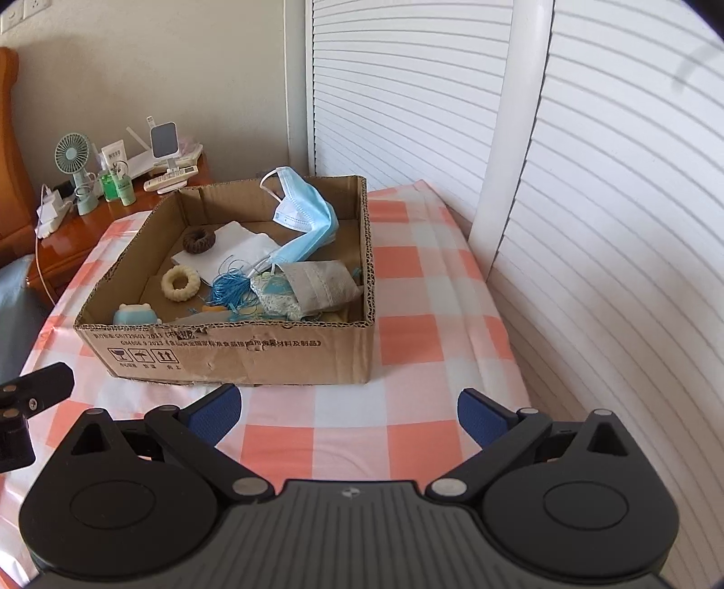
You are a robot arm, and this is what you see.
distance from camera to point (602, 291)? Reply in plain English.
About 26.2 centimetres from the camera.
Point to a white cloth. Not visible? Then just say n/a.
(235, 247)
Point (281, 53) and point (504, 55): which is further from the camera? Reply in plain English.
I'd go with point (281, 53).
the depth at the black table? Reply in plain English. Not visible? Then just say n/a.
n/a
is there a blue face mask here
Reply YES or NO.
YES
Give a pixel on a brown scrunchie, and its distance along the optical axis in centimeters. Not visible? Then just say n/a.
(199, 240), 35.2 centimetres
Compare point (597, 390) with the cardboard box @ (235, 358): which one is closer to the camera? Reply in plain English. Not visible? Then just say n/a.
The cardboard box @ (235, 358) is closer to the camera.
